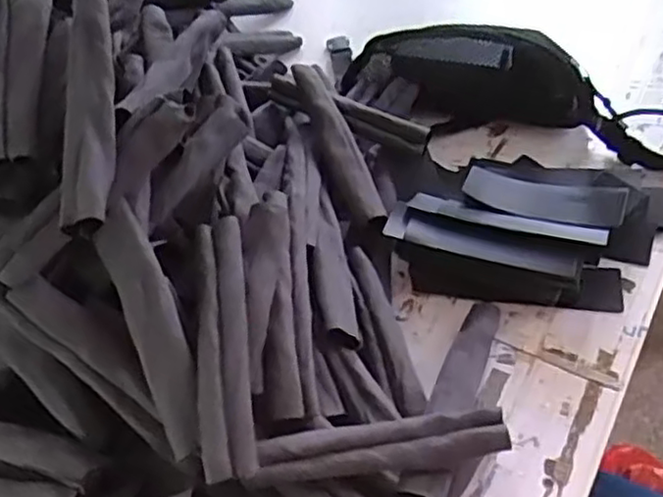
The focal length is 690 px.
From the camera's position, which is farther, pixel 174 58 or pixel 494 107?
pixel 494 107

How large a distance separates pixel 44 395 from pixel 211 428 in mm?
136

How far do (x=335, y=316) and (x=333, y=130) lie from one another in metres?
0.20

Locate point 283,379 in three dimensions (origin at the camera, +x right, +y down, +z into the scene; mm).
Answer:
(-35, 97, 517)

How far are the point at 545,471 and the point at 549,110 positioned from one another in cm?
41.5

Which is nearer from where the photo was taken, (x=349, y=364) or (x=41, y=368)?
(x=41, y=368)

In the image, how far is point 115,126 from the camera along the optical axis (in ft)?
1.62

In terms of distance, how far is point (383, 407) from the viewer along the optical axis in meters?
0.55

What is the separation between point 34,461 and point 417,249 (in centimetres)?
34.6

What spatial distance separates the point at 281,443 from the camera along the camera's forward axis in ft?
1.63

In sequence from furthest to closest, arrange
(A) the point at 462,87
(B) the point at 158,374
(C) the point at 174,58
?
(A) the point at 462,87 > (C) the point at 174,58 > (B) the point at 158,374

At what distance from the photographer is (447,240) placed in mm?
618

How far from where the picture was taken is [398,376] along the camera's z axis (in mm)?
569

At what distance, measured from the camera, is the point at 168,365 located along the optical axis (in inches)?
19.24

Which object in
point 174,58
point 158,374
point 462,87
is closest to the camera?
point 158,374

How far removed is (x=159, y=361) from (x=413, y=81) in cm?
42.1

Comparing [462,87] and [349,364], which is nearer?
[349,364]

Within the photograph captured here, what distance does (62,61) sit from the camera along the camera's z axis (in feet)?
1.69

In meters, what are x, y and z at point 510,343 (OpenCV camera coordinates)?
(0.156, 0.083, 0.602)

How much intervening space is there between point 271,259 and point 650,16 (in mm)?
861

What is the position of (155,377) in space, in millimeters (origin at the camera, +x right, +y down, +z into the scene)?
(-122, 89, 487)

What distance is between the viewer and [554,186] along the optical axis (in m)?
0.67

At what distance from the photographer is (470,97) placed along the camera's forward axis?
2.558 feet
